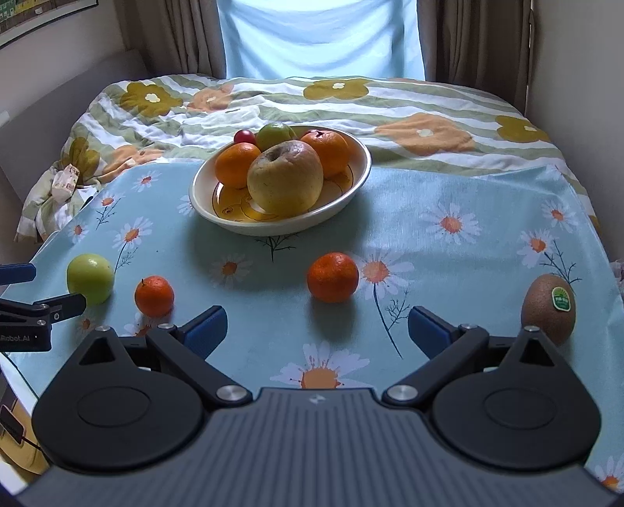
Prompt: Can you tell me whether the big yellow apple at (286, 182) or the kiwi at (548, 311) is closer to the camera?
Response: the kiwi

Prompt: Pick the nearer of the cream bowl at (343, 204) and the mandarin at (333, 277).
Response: the mandarin

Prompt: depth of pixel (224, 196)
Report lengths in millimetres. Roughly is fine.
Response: 326 millimetres

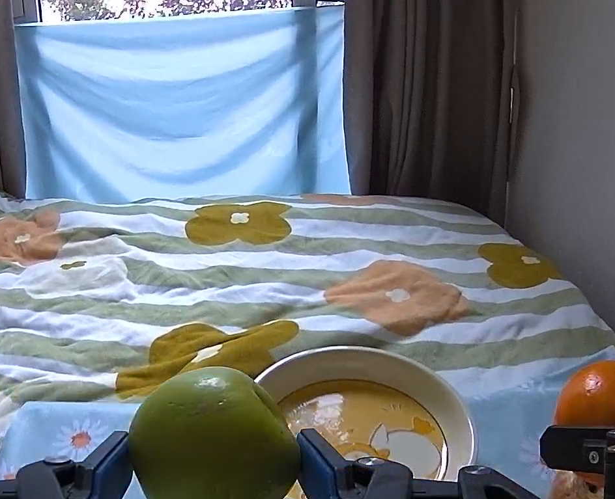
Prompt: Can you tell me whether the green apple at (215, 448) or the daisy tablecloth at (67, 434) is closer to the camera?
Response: the green apple

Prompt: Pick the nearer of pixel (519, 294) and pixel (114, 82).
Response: pixel (519, 294)

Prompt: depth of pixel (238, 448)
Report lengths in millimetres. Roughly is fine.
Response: 121 millimetres

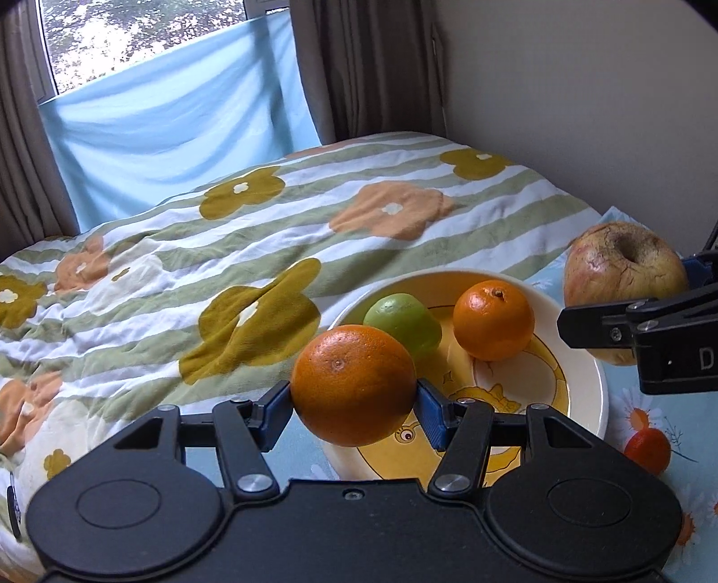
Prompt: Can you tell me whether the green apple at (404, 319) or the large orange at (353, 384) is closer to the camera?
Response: the large orange

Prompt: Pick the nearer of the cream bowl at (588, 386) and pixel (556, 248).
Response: the cream bowl at (588, 386)

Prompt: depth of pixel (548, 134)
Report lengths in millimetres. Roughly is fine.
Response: 828 millimetres

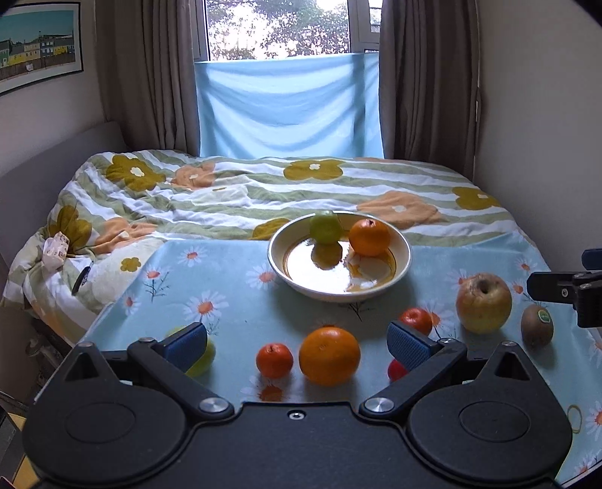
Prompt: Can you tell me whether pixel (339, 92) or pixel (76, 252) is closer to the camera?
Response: pixel (76, 252)

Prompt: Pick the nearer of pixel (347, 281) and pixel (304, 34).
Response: pixel (347, 281)

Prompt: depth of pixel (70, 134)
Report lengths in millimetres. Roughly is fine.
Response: 1069 millimetres

